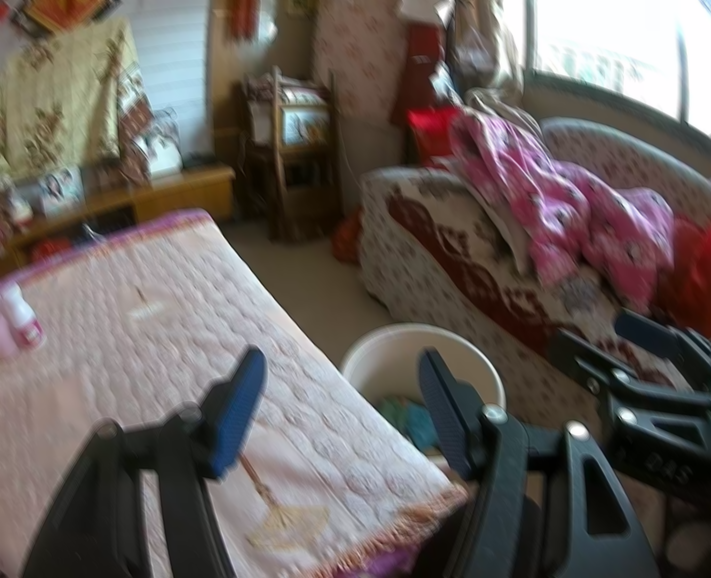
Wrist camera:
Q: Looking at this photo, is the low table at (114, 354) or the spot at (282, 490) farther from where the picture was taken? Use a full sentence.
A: In terms of distance to the camera, between the low table at (114, 354) and the spot at (282, 490) the larger belongs to the low table at (114, 354).
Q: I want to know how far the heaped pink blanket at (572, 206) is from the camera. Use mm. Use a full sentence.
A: The range from the camera to the heaped pink blanket at (572, 206) is 615 mm.
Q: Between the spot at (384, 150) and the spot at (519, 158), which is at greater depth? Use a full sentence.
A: Of the spot at (384, 150) and the spot at (519, 158), the one with the larger depth is the spot at (384, 150).
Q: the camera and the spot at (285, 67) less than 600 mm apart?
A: No.
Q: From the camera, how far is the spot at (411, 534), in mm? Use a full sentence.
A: Measured from the camera, the spot at (411, 534) is 191 mm away.
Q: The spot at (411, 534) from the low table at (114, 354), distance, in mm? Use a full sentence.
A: As the crow flies, the spot at (411, 534) to the low table at (114, 354) is 416 mm.
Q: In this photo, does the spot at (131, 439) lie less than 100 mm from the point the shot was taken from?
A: Yes.
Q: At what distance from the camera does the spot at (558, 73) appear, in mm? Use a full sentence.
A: In this image, the depth of the spot at (558, 73) is roughly 1058 mm.
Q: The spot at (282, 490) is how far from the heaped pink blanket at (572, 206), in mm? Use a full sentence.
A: The direct distance between the heaped pink blanket at (572, 206) and the spot at (282, 490) works out to 833 mm.
